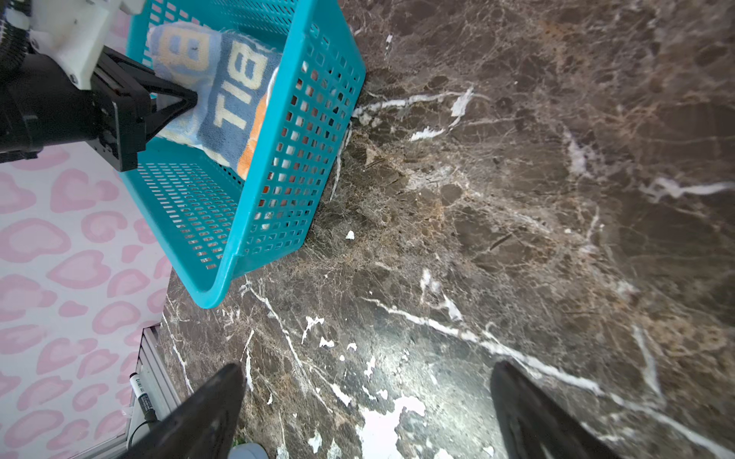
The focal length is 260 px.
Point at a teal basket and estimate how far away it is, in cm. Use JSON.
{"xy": [187, 190], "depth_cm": 33.8}
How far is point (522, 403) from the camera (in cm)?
7.3
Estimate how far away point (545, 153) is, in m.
0.168
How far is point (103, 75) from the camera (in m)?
0.195
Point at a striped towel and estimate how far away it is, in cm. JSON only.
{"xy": [223, 64], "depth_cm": 26.4}
